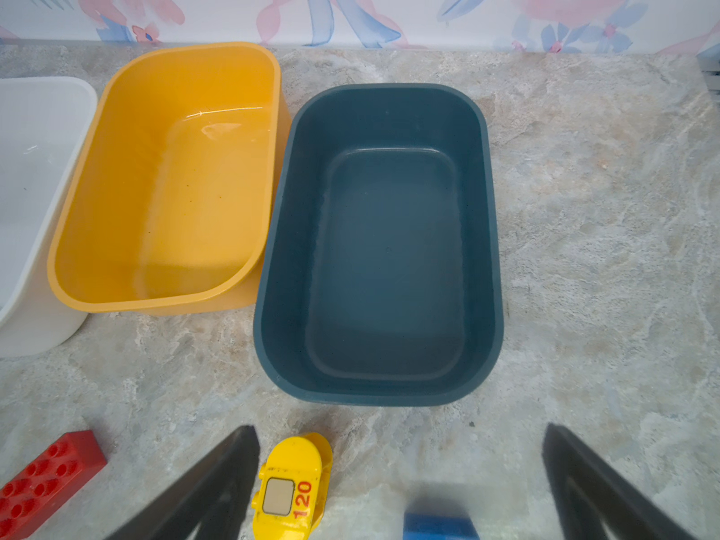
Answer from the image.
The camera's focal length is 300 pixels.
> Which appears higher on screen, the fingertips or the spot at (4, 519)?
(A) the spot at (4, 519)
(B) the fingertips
(B) the fingertips
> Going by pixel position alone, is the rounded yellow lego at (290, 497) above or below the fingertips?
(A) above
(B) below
(B) below
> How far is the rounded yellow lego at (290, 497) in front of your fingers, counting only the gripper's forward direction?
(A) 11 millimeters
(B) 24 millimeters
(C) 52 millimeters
(C) 52 millimeters
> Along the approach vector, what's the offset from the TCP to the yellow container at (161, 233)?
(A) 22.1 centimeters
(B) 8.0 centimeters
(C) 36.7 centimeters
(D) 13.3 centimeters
(A) 22.1 centimeters
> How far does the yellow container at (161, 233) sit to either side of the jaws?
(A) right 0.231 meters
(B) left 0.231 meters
(B) left 0.231 meters
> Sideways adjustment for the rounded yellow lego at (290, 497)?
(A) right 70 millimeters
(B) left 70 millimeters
(B) left 70 millimeters
